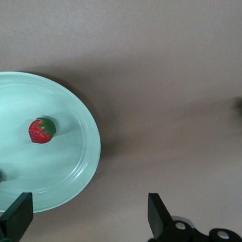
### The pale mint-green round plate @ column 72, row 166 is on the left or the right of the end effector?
left

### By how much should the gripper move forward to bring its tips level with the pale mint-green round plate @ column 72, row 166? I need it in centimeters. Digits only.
11.8

